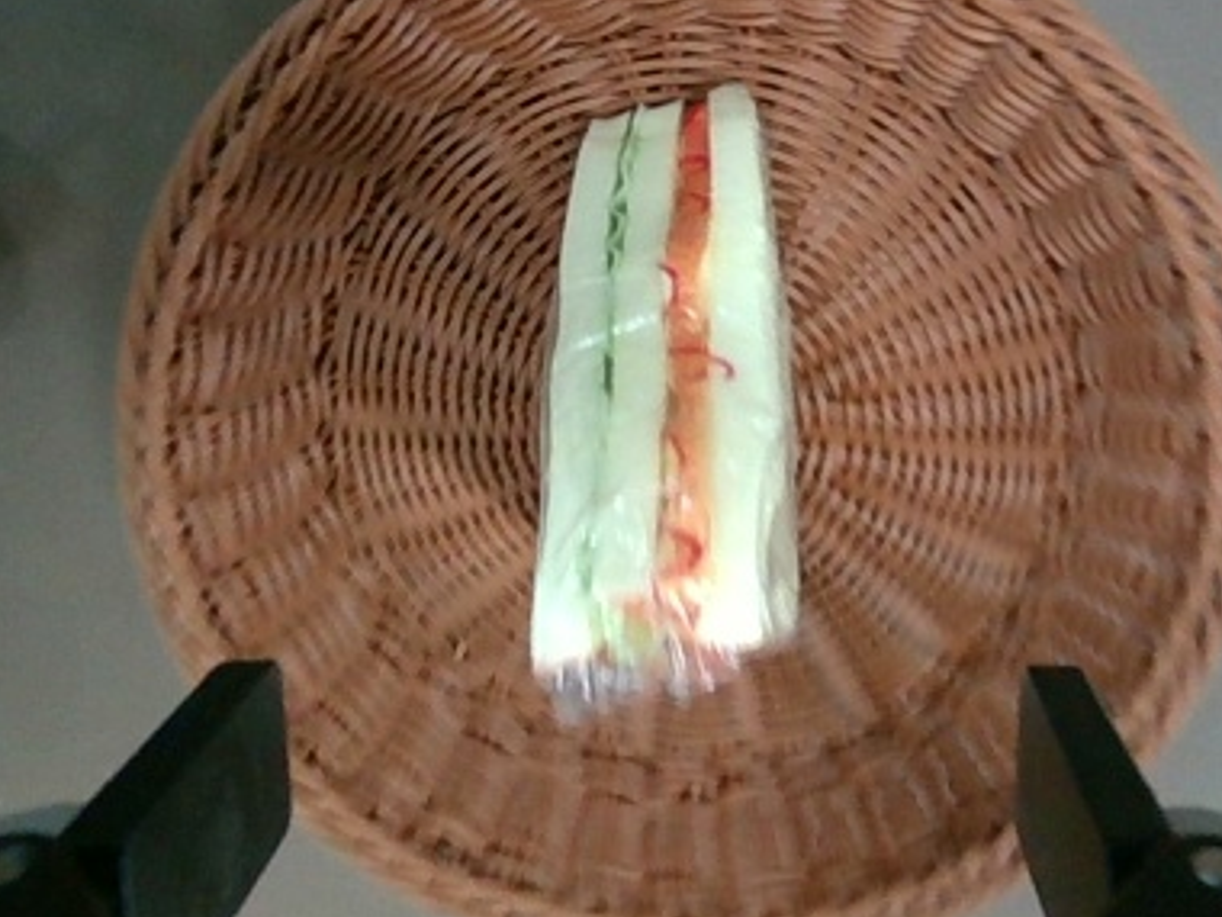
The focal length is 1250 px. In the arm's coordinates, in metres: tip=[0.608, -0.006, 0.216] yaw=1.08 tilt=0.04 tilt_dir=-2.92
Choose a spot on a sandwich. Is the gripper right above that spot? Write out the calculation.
Sandwich: at (657, 410)
Spot straight below the gripper: (711, 450)
Offset right in the image ≈ -0.013 m
Offset up in the image ≈ 0.008 m
Image right, in the arm's axes = (cos(yaw), sin(yaw)) = (cos(1.08), sin(1.08)) = (0.471, 0.882)
Image up, in the arm's axes = (-sin(yaw), cos(yaw)) = (-0.882, 0.471)
Move = offset right · image right + offset up · image up = -0.013 · (0.471, 0.882) + 0.008 · (-0.882, 0.471) = (-0.013, -0.008) m
Target = tip + move = (0.608, -0.006) + (-0.013, -0.008) = (0.595, -0.014) m
Length of the move = √((-0.013)² + (-0.008)²) = 0.015 m
Lined up (within 0.02 m)? 0.015 < 0.02, so yes
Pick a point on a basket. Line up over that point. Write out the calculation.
Basket: at (1004, 333)
Spot straight below the gripper: (711, 450)
Offset right in the image ≈ 0.078 m
Offset up in the image ≈ 0.011 m
Image right, in the arm's axes = (cos(yaw), sin(yaw)) = (cos(1.08), sin(1.08)) = (0.471, 0.882)
Image up, in the arm's axes = (-sin(yaw), cos(yaw)) = (-0.882, 0.471)
Move = offset right · image right + offset up · image up = 0.078 · (0.471, 0.882) + 0.011 · (-0.882, 0.471) = (0.027, 0.074) m
Target = tip + move = (0.608, -0.006) + (0.027, 0.074) = (0.635, 0.068) m
Length of the move = √(0.027² + 0.074²) = 0.079 m
Lined up before the move (within 0.02 m)? 0.079 ≥ 0.02, so no
